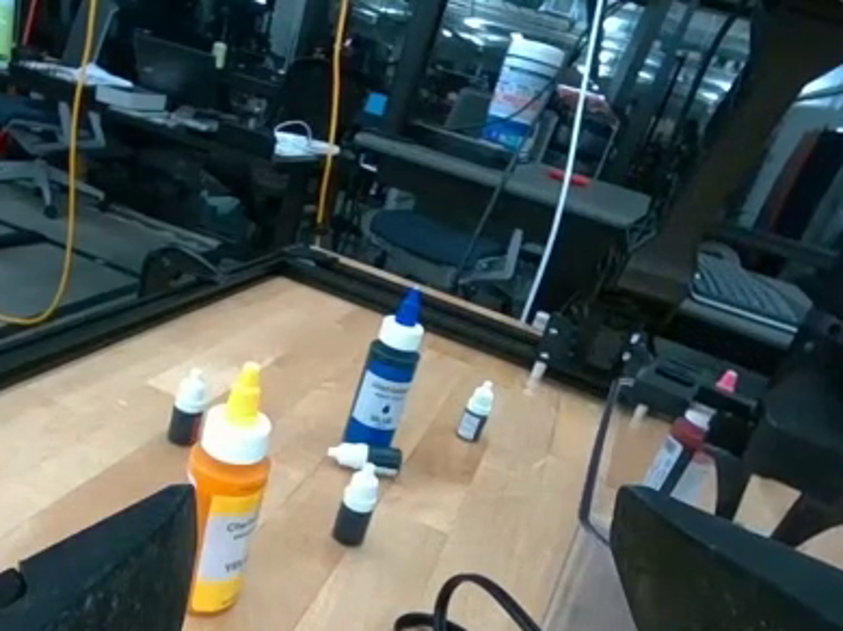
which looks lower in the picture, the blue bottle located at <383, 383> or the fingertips the fingertips
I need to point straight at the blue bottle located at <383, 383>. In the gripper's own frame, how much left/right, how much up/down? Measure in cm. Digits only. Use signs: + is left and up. -2.7, -9.3
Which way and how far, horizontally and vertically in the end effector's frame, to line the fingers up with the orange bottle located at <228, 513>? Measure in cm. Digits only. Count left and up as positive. 5.2, -9.4
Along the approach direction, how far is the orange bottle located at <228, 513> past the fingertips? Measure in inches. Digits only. 6.6
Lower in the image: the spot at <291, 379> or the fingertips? the fingertips
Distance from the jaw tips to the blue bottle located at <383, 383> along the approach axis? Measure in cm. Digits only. 33.4
